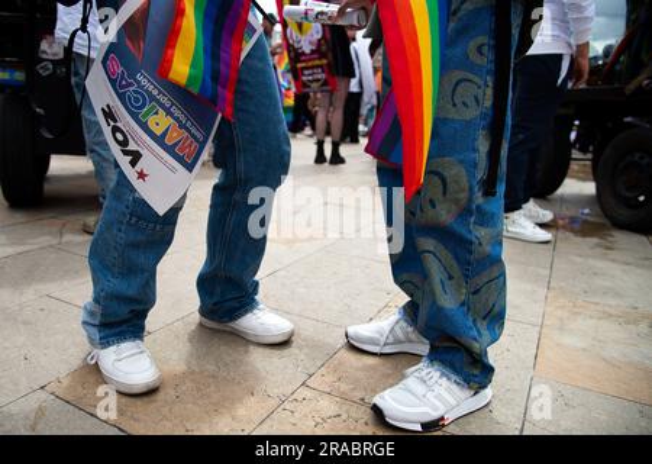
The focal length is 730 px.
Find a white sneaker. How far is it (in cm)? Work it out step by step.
Position in the image: (428, 400)
Endpoints: (371, 406), (491, 395)
Span in the image = sqrt((491 - 371)^2 + (406 - 395)^2) = 121 px
Physical span: about 26.4 cm
Depth = focal length * physical span / span in the image = 730 * 26.4 / 121 = 159.3 cm
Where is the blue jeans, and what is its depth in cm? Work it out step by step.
Position in the image: (225, 231)
Endpoints: (97, 347), (280, 103)
Span in the image = sqrt((280 - 97)^2 + (347 - 103)^2) = 305 px
Physical span: about 71.6 cm
Depth = focal length * physical span / span in the image = 730 * 71.6 / 305 = 171.4 cm
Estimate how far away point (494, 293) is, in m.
1.600
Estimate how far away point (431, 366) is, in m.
1.643
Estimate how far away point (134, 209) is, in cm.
160.0
